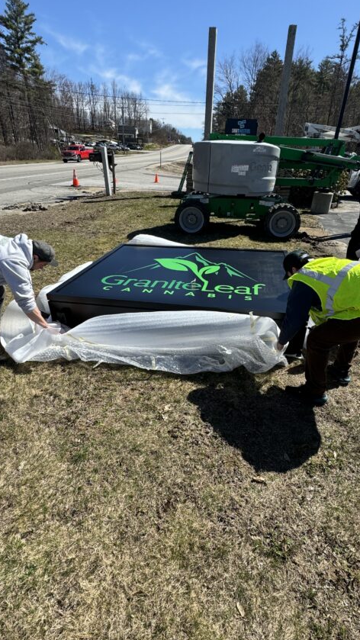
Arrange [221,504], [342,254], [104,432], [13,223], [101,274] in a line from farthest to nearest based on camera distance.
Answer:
[13,223] → [342,254] → [101,274] → [104,432] → [221,504]

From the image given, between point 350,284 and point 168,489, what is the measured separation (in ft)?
6.22

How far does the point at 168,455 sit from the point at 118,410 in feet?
2.17

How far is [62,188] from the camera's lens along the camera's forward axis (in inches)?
673

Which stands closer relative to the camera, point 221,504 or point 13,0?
point 221,504

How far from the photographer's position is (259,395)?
317cm

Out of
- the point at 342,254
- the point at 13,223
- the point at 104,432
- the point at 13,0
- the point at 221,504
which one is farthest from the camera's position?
the point at 13,0

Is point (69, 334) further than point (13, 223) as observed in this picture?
No

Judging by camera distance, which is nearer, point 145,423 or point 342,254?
point 145,423

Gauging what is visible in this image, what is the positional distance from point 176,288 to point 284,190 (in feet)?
31.2

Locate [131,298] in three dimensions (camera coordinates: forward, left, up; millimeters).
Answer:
(3937, 534, 235)

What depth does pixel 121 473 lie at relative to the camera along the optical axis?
2.44 metres

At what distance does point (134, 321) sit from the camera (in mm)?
3568

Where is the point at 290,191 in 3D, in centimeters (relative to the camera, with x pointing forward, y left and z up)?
(1282, -400, 464)

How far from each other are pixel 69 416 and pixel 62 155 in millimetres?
44349

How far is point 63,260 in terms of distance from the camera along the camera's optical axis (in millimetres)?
6582

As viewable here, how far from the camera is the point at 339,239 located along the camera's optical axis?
8.55m

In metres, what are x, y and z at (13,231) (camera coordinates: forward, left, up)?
(8.96, 4.14, 2.20)

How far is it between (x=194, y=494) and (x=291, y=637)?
0.87m

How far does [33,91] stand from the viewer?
45.0 meters

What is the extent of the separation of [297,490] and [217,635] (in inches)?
38.7

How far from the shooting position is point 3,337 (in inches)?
146

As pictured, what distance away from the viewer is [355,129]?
51.6ft
